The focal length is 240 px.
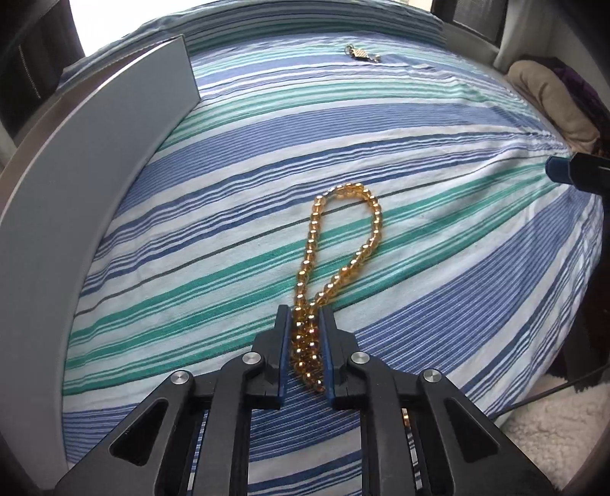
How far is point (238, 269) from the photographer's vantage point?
0.459 ft

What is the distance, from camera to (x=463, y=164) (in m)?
0.186

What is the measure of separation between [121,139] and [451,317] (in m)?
0.291

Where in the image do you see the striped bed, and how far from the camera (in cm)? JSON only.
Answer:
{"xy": [439, 198], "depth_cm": 16.5}

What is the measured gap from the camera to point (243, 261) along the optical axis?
14.3cm

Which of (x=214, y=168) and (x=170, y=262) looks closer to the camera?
(x=170, y=262)

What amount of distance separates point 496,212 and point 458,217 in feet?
0.184

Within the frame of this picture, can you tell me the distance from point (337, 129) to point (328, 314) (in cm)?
17.4

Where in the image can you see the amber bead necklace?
(336, 244)

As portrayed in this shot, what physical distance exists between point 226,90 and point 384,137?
0.214 meters

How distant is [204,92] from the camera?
247 mm

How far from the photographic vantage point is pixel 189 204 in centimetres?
16.3

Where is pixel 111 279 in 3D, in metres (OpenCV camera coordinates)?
(-0.146, 0.020, 0.134)

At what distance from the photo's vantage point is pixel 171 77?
168 mm

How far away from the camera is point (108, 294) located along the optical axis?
0.424 ft

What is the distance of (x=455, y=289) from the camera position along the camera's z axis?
0.437 ft

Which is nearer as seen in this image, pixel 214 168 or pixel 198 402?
pixel 198 402

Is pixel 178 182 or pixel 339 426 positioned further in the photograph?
pixel 178 182

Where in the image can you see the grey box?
(95, 160)

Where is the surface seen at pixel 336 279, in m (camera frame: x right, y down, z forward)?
(0.019, 0.015, 0.135)
